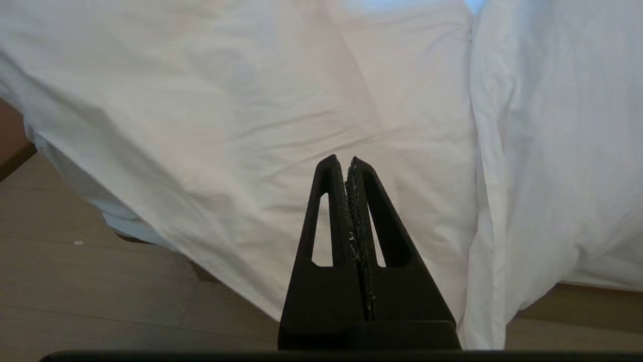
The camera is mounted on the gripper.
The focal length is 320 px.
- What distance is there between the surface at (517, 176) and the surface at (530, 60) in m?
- 0.171 m
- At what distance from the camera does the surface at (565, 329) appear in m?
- 0.697 m
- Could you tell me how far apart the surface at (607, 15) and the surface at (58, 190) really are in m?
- 1.507 m
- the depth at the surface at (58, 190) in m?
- 1.136 m
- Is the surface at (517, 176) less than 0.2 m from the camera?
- no
